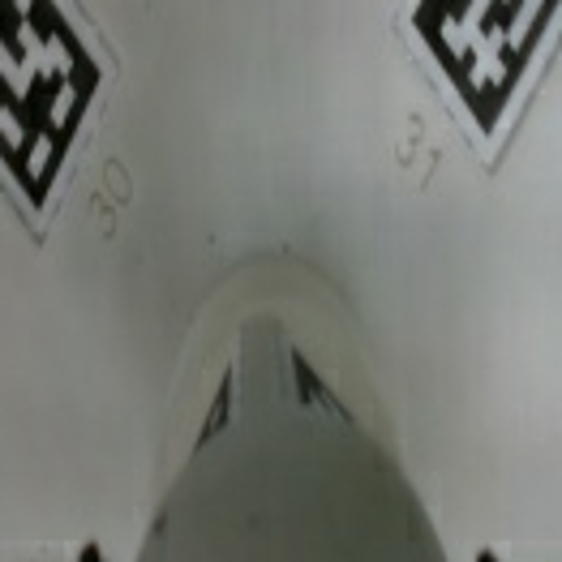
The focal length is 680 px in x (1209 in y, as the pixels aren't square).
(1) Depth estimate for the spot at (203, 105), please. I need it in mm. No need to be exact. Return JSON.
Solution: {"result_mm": 146}
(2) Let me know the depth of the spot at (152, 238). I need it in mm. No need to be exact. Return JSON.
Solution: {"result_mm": 149}
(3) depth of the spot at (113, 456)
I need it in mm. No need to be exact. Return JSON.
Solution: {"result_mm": 153}
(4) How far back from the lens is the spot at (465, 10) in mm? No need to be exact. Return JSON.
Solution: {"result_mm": 146}
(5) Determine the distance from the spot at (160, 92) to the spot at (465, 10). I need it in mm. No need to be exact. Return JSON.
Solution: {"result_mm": 66}
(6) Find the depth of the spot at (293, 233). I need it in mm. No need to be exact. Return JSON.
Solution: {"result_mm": 149}
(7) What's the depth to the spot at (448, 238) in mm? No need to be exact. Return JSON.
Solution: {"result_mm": 150}
